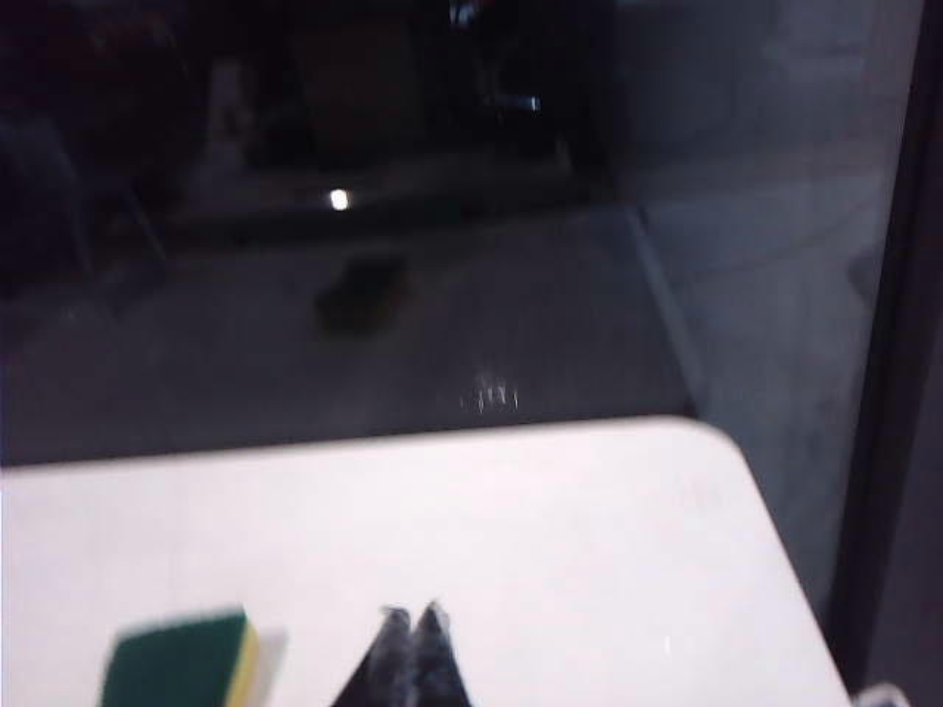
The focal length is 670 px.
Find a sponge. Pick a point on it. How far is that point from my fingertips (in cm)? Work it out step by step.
Where the fingertips would meet: at (417, 611), depth ~ 9.6 cm
Sponge: at (198, 663), depth ~ 33.2 cm
Forward = object depth - fingertip depth = 33.2 - 9.6 = 23.6 cm
Right of the fingertips ~ -13.0 cm
Down from the fingertips ~ 11.7 cm
Straight-line distance = sqrt(forward**2 + right**2 + down**2) = sqrt(23.6**2 + (-13.0)**2 + 11.7**2) = 29.4 cm
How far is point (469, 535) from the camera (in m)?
0.418
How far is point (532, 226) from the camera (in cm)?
43.3
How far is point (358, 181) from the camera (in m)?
0.423
